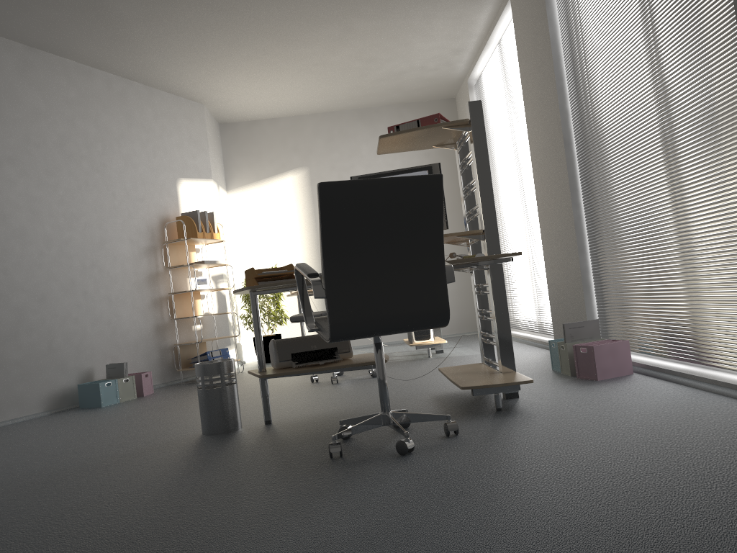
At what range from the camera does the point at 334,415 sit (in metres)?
3.44

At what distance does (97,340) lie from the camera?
5499mm

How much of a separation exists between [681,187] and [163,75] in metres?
4.95

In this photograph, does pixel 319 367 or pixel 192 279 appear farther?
pixel 192 279

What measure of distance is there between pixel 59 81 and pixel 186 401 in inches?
118

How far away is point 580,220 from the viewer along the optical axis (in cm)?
441

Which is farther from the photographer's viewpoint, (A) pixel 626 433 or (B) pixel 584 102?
(B) pixel 584 102

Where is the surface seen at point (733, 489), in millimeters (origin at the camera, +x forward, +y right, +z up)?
(1650, 944, -552)

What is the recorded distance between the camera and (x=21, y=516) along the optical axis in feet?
7.22

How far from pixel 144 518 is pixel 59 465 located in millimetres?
1226

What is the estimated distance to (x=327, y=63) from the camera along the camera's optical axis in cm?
640

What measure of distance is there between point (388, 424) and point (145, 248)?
4.24 metres

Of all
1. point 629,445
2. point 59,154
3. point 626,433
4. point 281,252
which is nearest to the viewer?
point 629,445

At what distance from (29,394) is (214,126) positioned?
13.0 ft

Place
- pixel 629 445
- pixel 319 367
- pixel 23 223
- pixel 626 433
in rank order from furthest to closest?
pixel 23 223, pixel 319 367, pixel 626 433, pixel 629 445

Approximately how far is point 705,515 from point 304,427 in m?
2.04

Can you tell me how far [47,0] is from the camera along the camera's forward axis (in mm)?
4563

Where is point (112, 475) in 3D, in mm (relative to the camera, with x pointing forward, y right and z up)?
(2651, -1063, -826)

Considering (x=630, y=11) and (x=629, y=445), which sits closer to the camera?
(x=629, y=445)

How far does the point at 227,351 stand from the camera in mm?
6433

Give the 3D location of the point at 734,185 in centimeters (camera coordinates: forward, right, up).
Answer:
(267, 153, 38)

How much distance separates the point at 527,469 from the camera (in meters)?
2.04

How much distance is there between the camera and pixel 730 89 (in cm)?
263
